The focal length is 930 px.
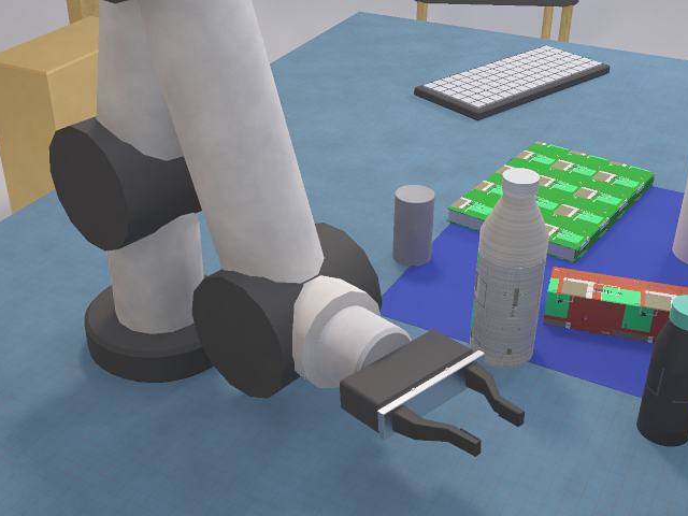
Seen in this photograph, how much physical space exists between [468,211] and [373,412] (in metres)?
0.467

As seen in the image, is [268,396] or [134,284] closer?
[268,396]

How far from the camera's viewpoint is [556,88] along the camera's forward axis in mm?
1411

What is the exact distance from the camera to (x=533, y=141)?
1.264m

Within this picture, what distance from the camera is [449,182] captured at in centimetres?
115.8

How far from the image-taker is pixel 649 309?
2.812 feet

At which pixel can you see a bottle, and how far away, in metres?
[510, 273], 0.789 metres

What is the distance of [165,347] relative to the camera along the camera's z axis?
80.4cm

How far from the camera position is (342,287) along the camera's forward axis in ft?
2.350

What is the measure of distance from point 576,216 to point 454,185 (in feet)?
0.546

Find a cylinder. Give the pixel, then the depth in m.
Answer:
(413, 225), 0.961 m

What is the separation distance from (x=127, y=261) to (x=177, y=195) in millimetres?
82

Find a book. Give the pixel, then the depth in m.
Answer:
(563, 196), 1.091 m

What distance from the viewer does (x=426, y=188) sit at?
38.36 inches

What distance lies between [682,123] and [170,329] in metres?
0.839

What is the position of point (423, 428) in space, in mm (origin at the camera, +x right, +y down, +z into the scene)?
(52, 113, 619)

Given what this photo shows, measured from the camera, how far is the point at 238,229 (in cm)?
69.8

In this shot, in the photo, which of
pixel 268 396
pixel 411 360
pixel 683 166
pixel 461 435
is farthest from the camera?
pixel 683 166

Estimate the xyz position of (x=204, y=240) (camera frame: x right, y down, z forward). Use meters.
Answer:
(-0.155, -0.020, 1.033)
